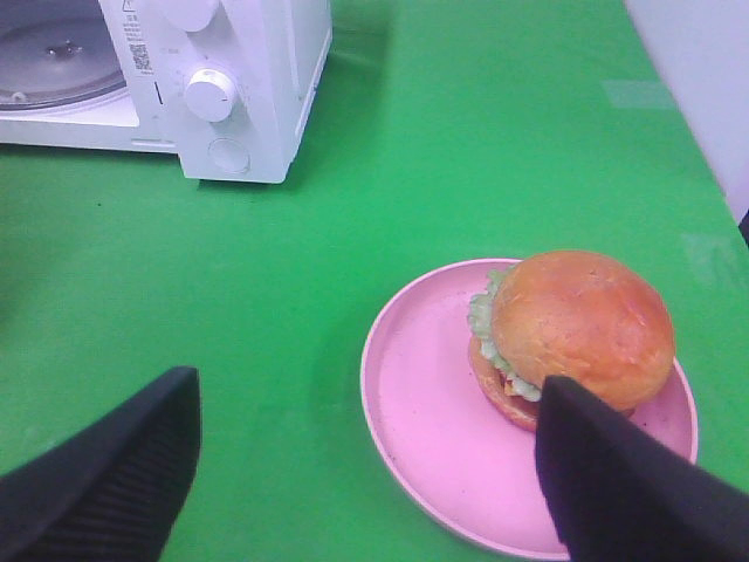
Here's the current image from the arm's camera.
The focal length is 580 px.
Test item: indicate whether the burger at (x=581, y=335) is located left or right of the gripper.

Right

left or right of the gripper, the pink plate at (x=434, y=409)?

Right

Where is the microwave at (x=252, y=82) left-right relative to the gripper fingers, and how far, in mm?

Left 87 mm

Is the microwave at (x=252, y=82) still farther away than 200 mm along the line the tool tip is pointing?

Yes

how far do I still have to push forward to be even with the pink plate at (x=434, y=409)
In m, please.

0.220 m

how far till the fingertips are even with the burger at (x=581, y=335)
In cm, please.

17.8 cm

